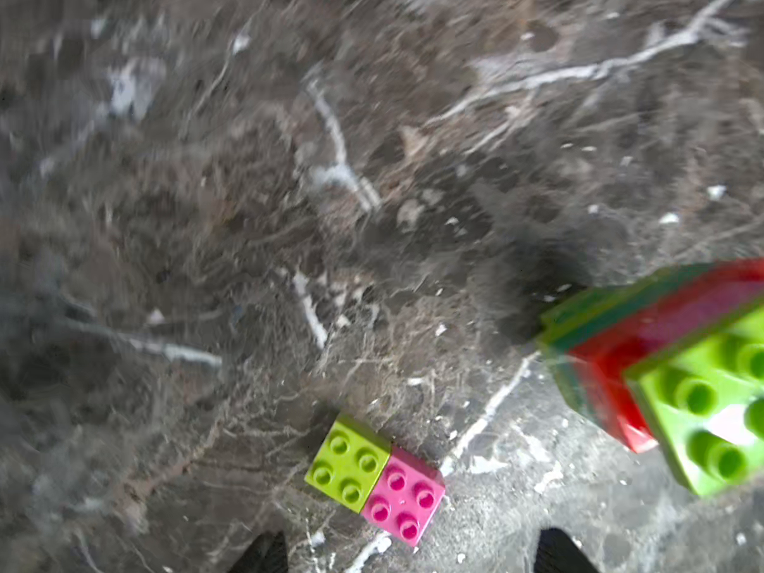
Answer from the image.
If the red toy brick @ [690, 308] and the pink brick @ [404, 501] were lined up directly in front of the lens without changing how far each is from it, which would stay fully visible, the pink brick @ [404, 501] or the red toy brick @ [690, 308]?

The red toy brick

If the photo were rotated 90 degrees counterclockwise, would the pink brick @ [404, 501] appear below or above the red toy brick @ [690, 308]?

Below

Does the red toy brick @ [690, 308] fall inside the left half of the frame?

No

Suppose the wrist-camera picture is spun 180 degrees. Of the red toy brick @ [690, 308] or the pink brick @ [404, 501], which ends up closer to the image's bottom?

The red toy brick

